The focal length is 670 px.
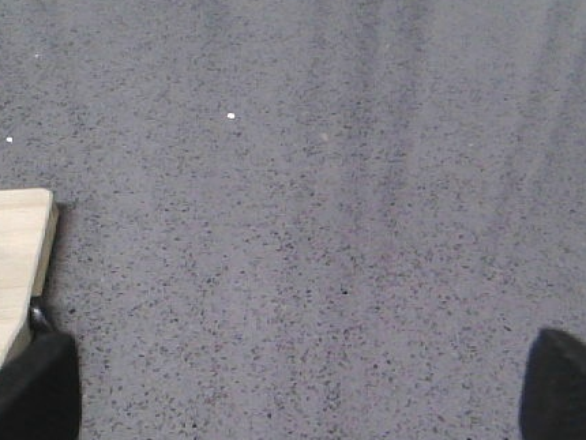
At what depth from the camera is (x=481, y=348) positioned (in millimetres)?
346

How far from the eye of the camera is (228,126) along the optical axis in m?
0.480

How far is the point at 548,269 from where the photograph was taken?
384 millimetres

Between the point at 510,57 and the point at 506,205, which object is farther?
the point at 510,57

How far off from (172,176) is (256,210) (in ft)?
0.212

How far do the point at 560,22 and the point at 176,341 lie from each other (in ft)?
1.498

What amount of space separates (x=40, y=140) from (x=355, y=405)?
28.7 cm

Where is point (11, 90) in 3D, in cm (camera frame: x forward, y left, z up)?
(50.8, 21.1, 9.7)

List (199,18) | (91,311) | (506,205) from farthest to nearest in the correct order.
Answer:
(199,18)
(506,205)
(91,311)

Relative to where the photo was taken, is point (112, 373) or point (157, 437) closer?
point (157, 437)

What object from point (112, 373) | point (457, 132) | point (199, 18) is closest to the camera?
point (112, 373)

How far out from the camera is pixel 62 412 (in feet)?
0.354

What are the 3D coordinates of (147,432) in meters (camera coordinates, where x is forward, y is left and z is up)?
(0.313, 0.066, -0.097)

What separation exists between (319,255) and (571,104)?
0.251m

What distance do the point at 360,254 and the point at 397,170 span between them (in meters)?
0.081

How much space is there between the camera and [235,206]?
42.0 cm

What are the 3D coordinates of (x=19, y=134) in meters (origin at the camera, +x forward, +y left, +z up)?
(0.470, 0.189, 0.060)

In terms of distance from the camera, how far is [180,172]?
443 mm

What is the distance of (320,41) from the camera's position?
0.566 m

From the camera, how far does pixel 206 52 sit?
21.69 inches

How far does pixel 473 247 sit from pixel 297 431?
157mm

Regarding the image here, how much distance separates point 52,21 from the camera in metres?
0.582

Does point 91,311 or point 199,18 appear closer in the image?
point 91,311
